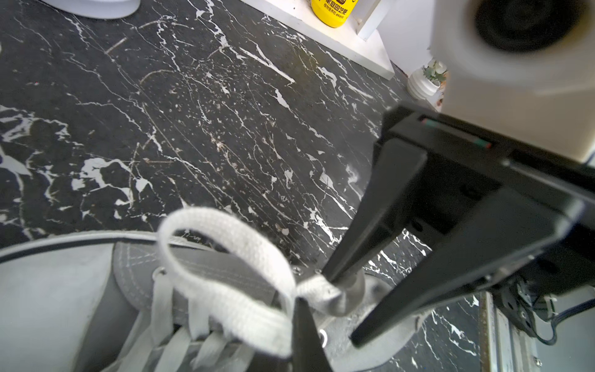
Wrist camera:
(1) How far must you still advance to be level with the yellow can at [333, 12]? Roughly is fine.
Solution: Looks like 15 in.
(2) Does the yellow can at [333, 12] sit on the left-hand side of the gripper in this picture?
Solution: no
